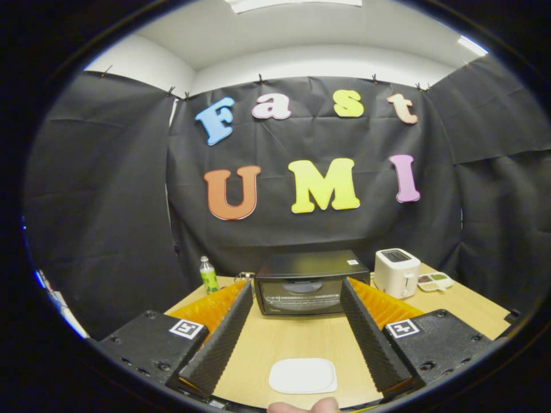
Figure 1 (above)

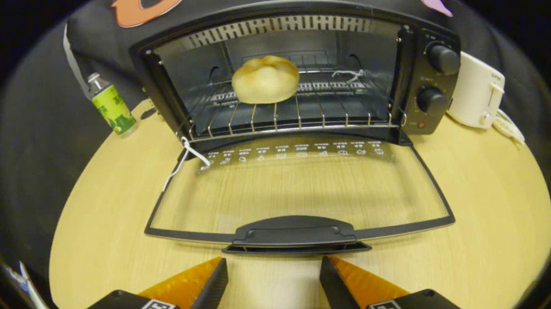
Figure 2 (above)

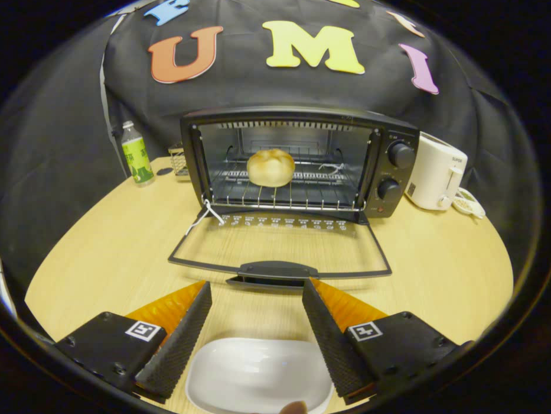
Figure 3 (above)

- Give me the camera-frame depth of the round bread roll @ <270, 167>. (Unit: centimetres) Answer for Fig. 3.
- 26.6 cm
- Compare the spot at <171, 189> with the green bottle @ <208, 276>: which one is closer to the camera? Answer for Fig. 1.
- The green bottle @ <208, 276>
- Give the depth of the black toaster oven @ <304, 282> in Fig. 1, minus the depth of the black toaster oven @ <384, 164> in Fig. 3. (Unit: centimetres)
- 25.6 cm
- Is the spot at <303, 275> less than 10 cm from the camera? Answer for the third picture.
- No
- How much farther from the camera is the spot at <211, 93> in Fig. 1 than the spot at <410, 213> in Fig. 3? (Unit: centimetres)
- 72.0 cm
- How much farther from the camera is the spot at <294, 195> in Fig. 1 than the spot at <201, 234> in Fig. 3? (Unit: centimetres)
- 65.5 cm
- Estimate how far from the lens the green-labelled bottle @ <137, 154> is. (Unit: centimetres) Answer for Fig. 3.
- 37.0 cm
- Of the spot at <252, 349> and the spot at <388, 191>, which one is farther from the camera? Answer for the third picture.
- The spot at <388, 191>
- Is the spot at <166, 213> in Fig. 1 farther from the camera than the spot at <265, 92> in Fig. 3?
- Yes
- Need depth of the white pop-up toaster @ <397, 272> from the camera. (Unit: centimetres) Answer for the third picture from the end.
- 46.2 cm
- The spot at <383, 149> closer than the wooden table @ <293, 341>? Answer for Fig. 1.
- No
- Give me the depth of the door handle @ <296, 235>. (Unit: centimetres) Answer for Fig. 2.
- 11.0 cm
